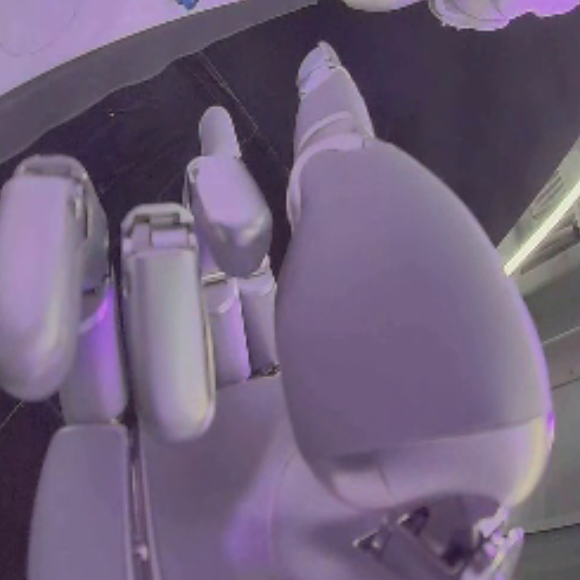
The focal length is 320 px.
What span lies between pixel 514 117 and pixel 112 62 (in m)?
1.081

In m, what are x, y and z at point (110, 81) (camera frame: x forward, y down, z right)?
(0.266, -0.160, -0.190)

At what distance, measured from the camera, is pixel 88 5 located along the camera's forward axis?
6.42 inches

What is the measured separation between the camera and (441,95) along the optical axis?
820 mm

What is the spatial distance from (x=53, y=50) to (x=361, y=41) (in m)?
0.843

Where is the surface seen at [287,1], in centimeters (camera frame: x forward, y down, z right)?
(50.2, -44.0, -0.9)

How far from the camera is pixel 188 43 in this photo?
34.6cm

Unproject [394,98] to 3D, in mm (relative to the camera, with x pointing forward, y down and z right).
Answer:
(853, -454, 320)

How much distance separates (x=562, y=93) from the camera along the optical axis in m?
0.703

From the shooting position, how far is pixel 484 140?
863 mm

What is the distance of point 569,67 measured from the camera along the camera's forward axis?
650 millimetres

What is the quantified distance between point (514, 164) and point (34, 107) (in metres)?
1.212

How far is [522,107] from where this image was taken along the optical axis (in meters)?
0.768

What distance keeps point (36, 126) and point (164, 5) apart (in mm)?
152

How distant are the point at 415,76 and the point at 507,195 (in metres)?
0.495

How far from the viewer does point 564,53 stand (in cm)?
63.2

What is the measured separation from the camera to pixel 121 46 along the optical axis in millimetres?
242

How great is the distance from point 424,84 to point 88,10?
35.98 inches
